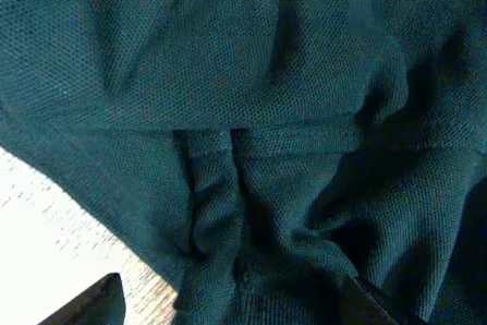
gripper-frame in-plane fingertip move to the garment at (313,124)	2 cm to the right; 4 cm up.
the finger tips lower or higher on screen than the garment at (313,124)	Lower.
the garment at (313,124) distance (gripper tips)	5 cm.
